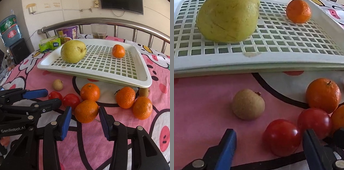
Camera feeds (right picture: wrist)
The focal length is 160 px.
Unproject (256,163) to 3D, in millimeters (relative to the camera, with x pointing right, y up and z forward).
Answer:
(-3, -60, 114)

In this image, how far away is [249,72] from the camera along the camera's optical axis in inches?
6.90

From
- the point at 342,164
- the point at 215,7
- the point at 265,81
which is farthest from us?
the point at 265,81

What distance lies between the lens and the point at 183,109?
0.432 feet

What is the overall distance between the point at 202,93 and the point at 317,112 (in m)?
0.106

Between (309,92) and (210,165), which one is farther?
(309,92)

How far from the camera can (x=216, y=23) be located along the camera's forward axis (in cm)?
15.1

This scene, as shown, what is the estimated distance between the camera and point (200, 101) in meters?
0.142

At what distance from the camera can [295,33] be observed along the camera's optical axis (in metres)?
0.247

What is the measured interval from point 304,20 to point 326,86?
160 millimetres

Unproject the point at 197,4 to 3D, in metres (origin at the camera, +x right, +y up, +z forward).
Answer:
(-0.116, 0.149, 0.258)

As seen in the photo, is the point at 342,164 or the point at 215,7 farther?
the point at 215,7

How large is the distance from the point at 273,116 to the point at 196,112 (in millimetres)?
70

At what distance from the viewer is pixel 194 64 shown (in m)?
0.122

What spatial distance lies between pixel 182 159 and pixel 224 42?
0.425 feet

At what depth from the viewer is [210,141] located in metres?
0.119

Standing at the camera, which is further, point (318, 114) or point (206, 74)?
point (206, 74)

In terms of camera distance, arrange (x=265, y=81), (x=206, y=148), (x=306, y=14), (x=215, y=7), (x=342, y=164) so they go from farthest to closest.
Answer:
1. (x=306, y=14)
2. (x=265, y=81)
3. (x=215, y=7)
4. (x=206, y=148)
5. (x=342, y=164)

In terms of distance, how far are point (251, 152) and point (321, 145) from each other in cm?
5.6

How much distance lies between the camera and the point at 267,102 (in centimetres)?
15.8

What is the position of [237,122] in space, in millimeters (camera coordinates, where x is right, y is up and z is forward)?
(-18, -32, 136)

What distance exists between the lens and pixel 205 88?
0.500 ft

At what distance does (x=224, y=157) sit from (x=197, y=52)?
0.123m
